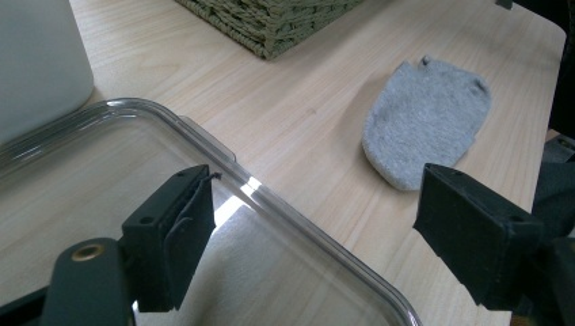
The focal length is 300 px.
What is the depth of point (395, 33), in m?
0.278
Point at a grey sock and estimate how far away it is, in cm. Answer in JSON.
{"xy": [427, 112], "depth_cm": 21.6}
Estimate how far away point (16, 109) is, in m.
0.129
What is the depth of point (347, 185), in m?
0.170
